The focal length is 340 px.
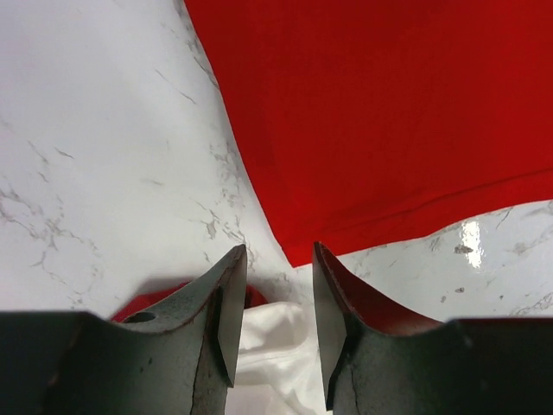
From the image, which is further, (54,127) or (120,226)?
(120,226)

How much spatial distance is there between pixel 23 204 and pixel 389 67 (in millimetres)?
203

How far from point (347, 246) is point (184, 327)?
0.140m

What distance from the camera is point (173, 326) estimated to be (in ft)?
0.206

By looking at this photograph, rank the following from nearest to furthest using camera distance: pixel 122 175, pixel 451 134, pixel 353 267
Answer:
pixel 451 134
pixel 122 175
pixel 353 267

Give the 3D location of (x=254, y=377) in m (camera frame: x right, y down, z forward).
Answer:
(-0.017, 0.105, 0.210)

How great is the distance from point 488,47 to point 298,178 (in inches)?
3.78

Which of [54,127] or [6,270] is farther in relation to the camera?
[6,270]

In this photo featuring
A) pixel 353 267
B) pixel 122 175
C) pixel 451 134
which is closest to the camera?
pixel 451 134

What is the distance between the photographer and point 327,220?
18.1 centimetres

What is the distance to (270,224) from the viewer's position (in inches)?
7.25

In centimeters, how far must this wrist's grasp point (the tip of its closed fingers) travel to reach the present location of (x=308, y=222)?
3.8

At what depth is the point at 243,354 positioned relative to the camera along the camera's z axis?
202 millimetres

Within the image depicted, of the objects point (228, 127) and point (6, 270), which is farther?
point (6, 270)

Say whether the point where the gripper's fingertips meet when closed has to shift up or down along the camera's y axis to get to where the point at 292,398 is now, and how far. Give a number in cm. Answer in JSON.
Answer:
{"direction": "down", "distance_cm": 10.5}

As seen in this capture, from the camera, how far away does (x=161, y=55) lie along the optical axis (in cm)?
14.3

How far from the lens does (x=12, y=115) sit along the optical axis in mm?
159

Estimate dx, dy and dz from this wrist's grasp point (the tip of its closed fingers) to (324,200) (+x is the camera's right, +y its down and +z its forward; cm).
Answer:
(2.4, -2.3, 2.6)

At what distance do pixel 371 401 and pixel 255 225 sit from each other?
13.4cm

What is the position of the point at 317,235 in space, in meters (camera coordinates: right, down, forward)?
(0.020, 0.015, 0.187)

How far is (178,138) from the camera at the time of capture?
16.3 cm

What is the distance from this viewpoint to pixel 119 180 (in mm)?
177

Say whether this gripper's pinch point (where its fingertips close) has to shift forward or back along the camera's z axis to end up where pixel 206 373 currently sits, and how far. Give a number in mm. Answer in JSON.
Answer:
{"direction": "back", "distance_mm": 78}

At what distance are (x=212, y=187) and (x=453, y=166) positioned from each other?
0.120m

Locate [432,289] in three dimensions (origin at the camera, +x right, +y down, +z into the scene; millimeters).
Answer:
(94, 50, 210)

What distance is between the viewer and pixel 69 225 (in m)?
0.195
